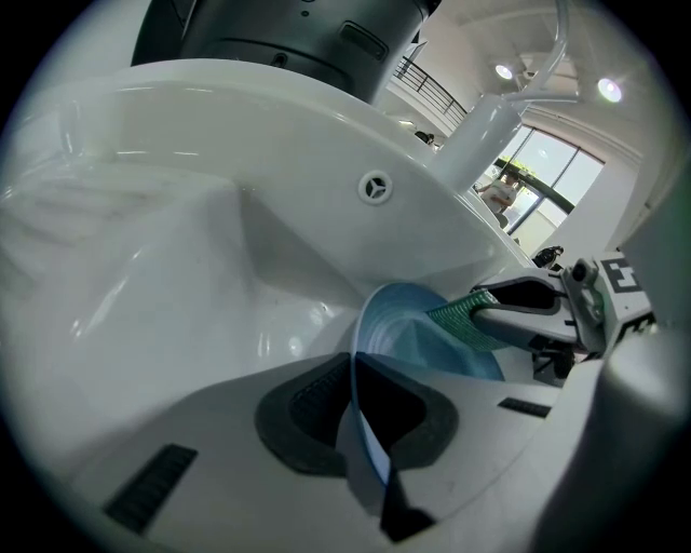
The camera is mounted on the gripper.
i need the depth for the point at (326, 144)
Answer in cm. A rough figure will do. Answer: 9 cm
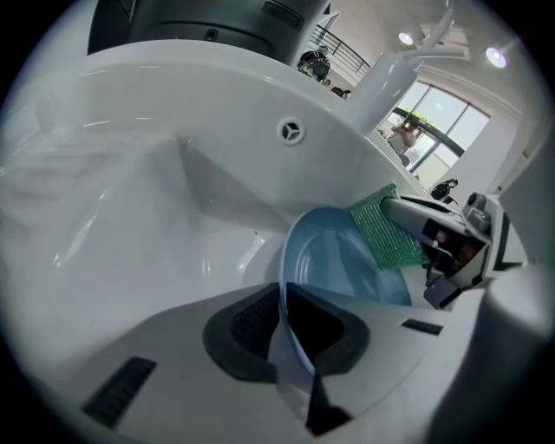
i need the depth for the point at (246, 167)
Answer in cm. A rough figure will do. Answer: 13 cm
